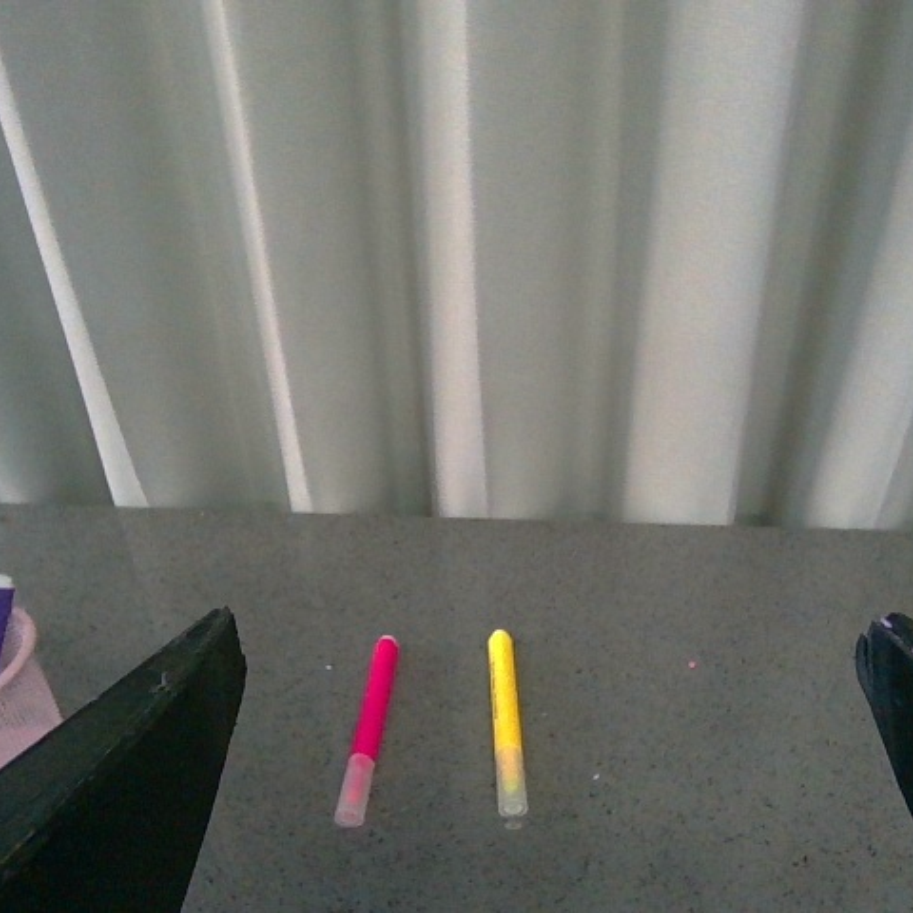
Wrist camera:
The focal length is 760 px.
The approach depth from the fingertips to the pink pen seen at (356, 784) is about 7.6 in.
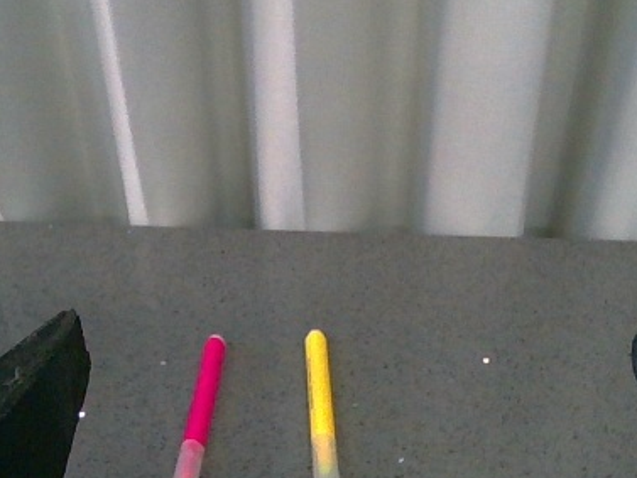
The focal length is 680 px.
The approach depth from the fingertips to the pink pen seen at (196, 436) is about 8.4 in.
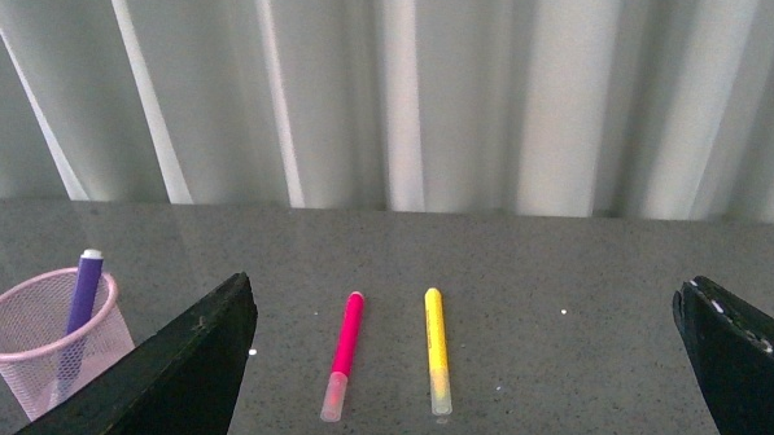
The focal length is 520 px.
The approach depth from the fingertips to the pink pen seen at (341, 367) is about 8.5 in.
